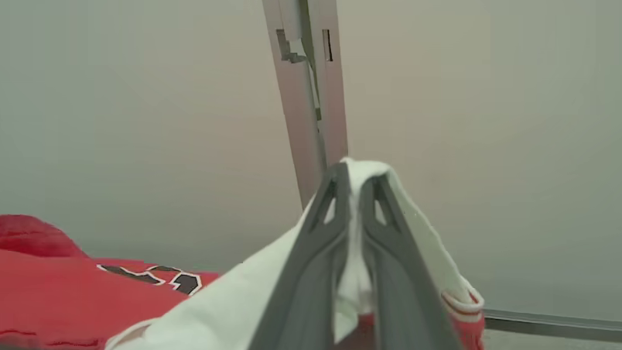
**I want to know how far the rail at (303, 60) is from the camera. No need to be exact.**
17 inches.

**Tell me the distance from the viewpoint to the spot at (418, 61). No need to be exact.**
16 inches.

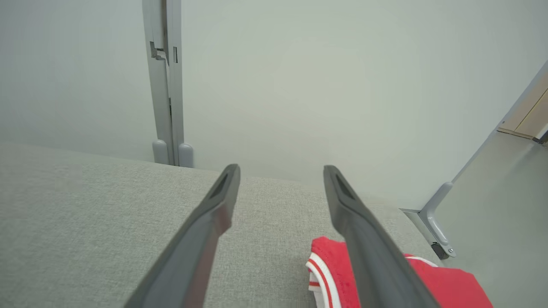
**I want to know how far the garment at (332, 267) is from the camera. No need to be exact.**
7 inches.

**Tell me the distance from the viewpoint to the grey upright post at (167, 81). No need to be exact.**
21 inches.

